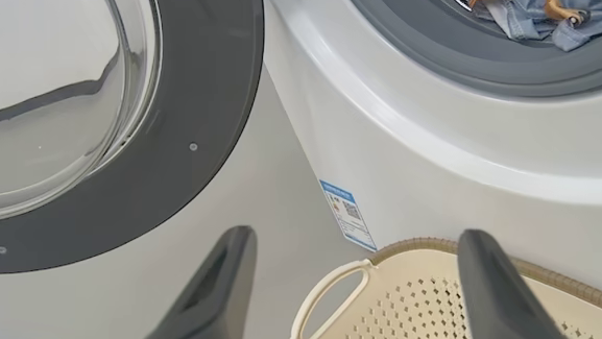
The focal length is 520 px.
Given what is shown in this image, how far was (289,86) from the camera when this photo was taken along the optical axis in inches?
21.47

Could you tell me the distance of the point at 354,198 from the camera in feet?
1.964

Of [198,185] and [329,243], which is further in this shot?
[329,243]

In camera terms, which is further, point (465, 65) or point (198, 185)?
point (198, 185)

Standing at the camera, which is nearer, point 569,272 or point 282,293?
point 569,272

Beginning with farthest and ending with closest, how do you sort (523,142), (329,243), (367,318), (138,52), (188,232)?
(188,232)
(329,243)
(367,318)
(138,52)
(523,142)

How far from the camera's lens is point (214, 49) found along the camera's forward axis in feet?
1.454

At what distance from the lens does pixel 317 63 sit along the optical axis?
47.3cm

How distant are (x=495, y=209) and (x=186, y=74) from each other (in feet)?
0.937

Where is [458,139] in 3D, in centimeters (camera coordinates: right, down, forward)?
(13.2, -2.5, 41.3)

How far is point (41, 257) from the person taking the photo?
485mm

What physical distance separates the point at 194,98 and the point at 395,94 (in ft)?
0.588

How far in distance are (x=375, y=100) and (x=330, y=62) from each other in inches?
2.20

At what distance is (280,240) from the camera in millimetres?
779

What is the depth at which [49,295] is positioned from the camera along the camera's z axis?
0.857 metres

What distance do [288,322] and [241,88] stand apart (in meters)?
0.326

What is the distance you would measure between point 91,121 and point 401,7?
27.7 cm

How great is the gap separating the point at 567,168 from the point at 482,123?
70mm

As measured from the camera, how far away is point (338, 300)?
0.692 metres

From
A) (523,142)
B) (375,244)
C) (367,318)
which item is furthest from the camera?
(375,244)

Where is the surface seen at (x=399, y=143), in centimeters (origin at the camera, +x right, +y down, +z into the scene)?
(8.9, -2.4, 45.0)

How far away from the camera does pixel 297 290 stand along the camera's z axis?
68.7 centimetres

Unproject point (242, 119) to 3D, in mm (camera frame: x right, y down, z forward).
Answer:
(-54, -48, 485)
